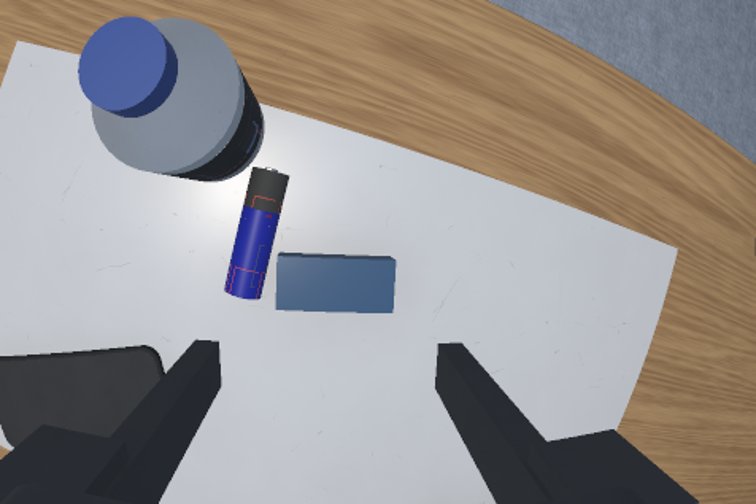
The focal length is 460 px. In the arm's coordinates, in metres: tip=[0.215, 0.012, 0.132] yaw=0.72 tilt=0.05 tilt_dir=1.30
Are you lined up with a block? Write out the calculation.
Block: at (335, 283)
Where the gripper would land: (321, 297)
Error right in the picture ≈ 0.008 m
Error up in the picture ≈ 0.008 m
Picture right, in the arm's axes = (cos(yaw), sin(yaw)) = (cos(0.72), sin(0.72)) = (0.752, 0.659)
Picture up, in the arm's axes = (-sin(yaw), cos(yaw)) = (-0.659, 0.752)
Move = error right × picture right + error up × picture up = 0.008 × (0.752, 0.659) + 0.008 × (-0.659, 0.752) = (0.001, 0.011) m
Goal = tip + move = (0.215, 0.012) + (0.001, 0.011) = (0.216, 0.023) m
Length of the move = √(0.001² + 0.011²) = 0.011 m
Lined up (within 0.02 m)? 0.011 < 0.02, so yes
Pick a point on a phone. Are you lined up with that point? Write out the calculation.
Phone: at (70, 388)
Where the gripper would land: (321, 297)
Error right in the picture ≈ -0.161 m
Error up in the picture ≈ -0.070 m
Picture right, in the arm's axes = (cos(yaw), sin(yaw)) = (cos(0.72), sin(0.72)) = (0.752, 0.659)
Picture up, in the arm's axes = (-sin(yaw), cos(yaw)) = (-0.659, 0.752)
Move = error right × picture right + error up × picture up = -0.161 × (0.752, 0.659) + (-0.070) × (-0.659, 0.752) = (-0.075, -0.159) m
Goal = tip + move = (0.215, 0.012) + (-0.075, -0.159) = (0.140, -0.147) m
Length of the move = √((-0.075)² + (-0.159)²) = 0.176 m
Lined up (within 0.02 m)? 0.176 ≥ 0.02, so no
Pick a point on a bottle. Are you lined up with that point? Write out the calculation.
Bottle: at (170, 99)
Where the gripper would land: (321, 297)
Error right in the picture ≈ -0.052 m
Error up in the picture ≈ 0.084 m
Picture right, in the arm's axes = (cos(yaw), sin(yaw)) = (cos(0.72), sin(0.72)) = (0.752, 0.659)
Picture up, in the arm's axes = (-sin(yaw), cos(yaw)) = (-0.659, 0.752)
Move = error right × picture right + error up × picture up = -0.052 × (0.752, 0.659) + 0.084 × (-0.659, 0.752) = (-0.094, 0.029) m
Goal = tip + move = (0.215, 0.012) + (-0.094, 0.029) = (0.121, 0.041) m
Length of the move = √((-0.094)² + 0.029²) = 0.098 m
Lined up (within 0.02 m)? 0.098 ≥ 0.02, so no
